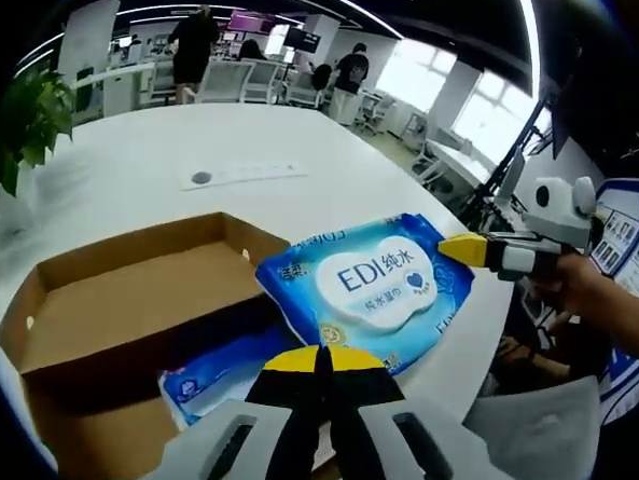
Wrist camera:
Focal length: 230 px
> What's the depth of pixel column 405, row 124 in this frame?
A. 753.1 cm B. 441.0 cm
B
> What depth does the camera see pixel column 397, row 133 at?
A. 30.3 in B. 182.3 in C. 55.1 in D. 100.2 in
B
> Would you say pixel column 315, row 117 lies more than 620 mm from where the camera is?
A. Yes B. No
A
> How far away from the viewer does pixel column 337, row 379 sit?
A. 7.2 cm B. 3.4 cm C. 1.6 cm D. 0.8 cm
A
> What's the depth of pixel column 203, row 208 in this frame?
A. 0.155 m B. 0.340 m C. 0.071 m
B
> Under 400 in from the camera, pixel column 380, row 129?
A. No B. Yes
B
